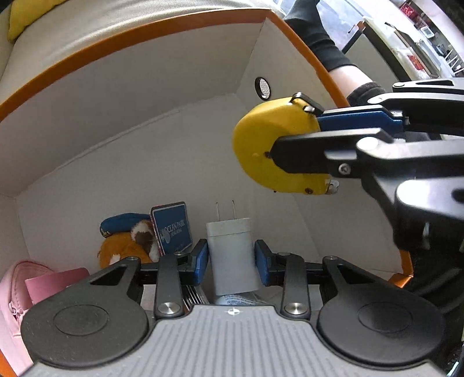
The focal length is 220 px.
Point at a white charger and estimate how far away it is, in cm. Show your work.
Pixel: (232, 255)
Edge pixels: (228, 220), (239, 293)
Size in the image = √((239 - 228)² + (293 - 220)²) = 74 px
True size ≈ 4.7 cm
Distance = focal length × true size / size in the image = 220 × 4.7 / 74 = 14.0 cm
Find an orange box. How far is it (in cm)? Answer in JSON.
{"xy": [151, 38], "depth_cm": 10.6}
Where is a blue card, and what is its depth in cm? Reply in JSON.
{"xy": [172, 228], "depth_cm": 15.4}
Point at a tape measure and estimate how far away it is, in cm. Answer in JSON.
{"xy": [261, 139], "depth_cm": 10.9}
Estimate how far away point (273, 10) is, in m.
0.314
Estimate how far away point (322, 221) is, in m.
0.183
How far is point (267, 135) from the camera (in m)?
0.106
